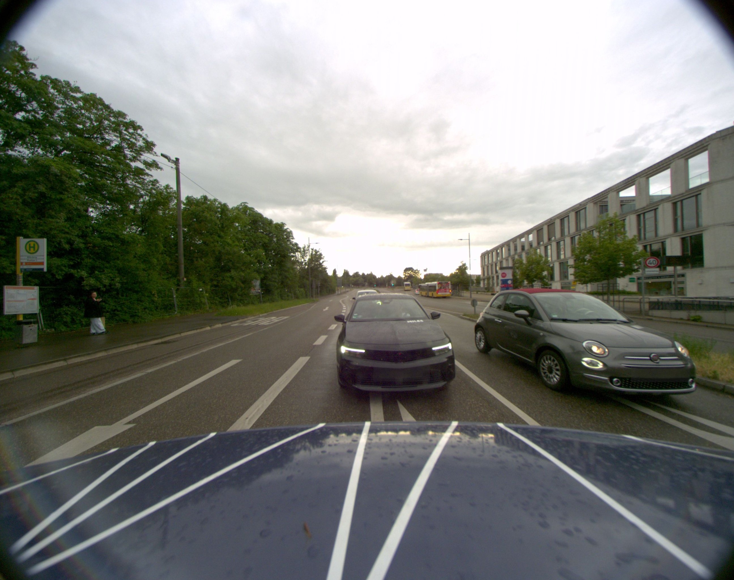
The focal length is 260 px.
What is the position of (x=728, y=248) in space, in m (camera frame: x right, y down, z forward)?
(32.40, -4.02, 23.17)

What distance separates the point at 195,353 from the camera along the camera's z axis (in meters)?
7.87

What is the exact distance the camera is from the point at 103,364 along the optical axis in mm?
7048

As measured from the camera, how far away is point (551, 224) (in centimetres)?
5079

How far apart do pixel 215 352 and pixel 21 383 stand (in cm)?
369

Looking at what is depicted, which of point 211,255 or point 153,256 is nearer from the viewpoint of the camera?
point 153,256

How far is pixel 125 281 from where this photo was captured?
1386cm

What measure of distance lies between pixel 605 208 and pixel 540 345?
51.8 m

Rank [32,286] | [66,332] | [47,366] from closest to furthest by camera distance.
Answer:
[47,366] → [32,286] → [66,332]

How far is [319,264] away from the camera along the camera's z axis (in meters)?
65.7

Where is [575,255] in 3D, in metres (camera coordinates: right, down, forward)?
(15.08, -2.76, 18.77)

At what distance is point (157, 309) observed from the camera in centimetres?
1661

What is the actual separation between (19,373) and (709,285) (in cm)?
4419

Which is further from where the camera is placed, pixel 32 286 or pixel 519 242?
pixel 519 242

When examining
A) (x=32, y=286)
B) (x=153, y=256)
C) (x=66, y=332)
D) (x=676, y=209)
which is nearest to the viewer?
(x=32, y=286)

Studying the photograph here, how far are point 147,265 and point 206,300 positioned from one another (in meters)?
5.34

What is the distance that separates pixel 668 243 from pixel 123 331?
47225 millimetres

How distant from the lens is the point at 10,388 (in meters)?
5.34

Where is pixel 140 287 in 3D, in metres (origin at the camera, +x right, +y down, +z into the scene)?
(-12.72, -0.31, 14.41)

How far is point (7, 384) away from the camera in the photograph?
217 inches

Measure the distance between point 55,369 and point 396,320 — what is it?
8.49m

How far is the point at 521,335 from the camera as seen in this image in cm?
450

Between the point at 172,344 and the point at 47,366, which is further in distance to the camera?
the point at 172,344
